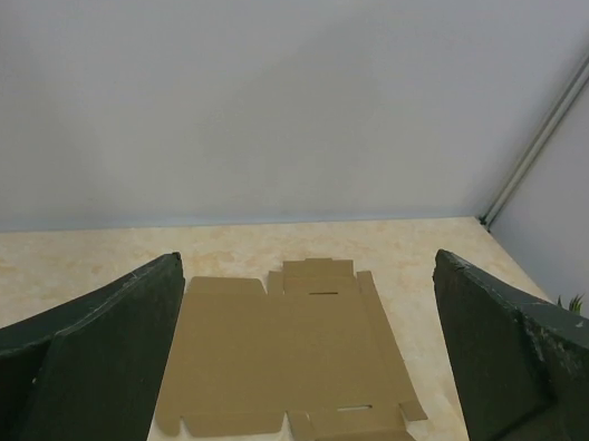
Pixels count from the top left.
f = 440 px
Looking at this photo, is the spot at (202, 67) or the spot at (65, 385) farther from where the picture was taken?
A. the spot at (65, 385)
B. the spot at (202, 67)
B
Give the depth of the spot at (481, 81) relative to the camera.
A. 3.218 meters
B. 2.022 meters
C. 0.798 meters
D. 1.270 meters
C
If you measured straight from the spot at (452, 414) to the spot at (65, 385) with a ruler, what would you get?
A. 0.407 meters
B. 0.253 meters
C. 0.655 meters
D. 1.054 meters
C
